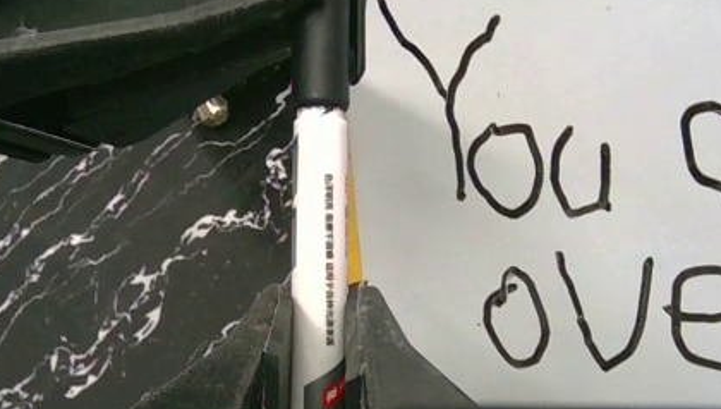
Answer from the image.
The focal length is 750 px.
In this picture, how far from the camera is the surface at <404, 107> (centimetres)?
Around 25.7 centimetres.
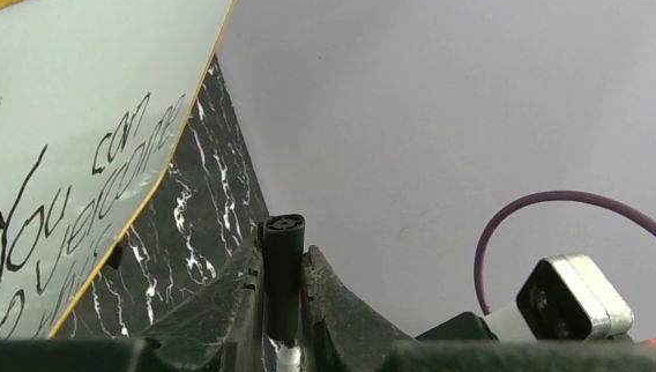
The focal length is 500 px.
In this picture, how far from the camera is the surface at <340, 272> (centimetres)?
Around 79.7 centimetres.
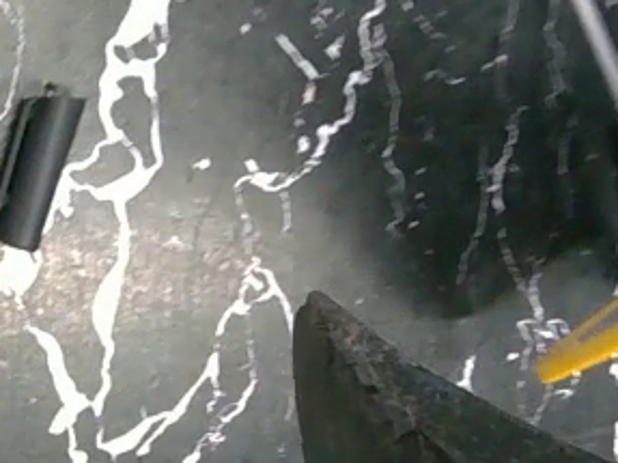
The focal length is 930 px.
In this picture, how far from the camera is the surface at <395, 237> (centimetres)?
Around 29.9 centimetres.
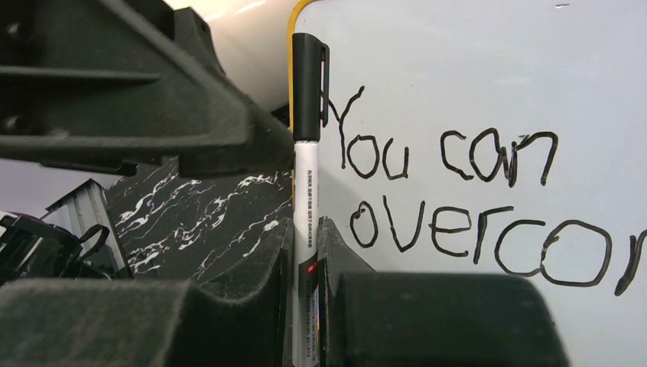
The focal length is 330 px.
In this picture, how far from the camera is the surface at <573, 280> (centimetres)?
Around 19.9 centimetres.
